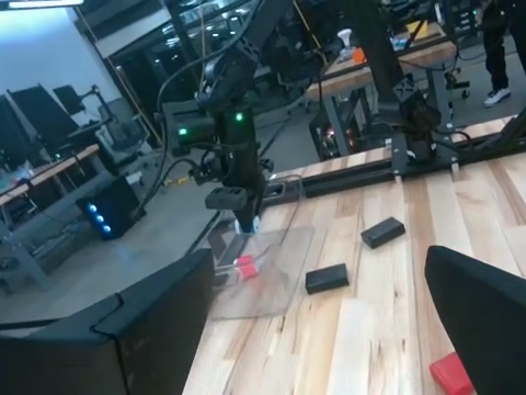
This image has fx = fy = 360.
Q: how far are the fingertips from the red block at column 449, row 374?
29.5 cm
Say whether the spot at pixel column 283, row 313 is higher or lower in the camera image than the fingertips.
lower
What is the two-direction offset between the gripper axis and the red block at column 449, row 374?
13.6 cm to the right, then 20.9 cm down
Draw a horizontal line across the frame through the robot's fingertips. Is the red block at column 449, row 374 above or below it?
below
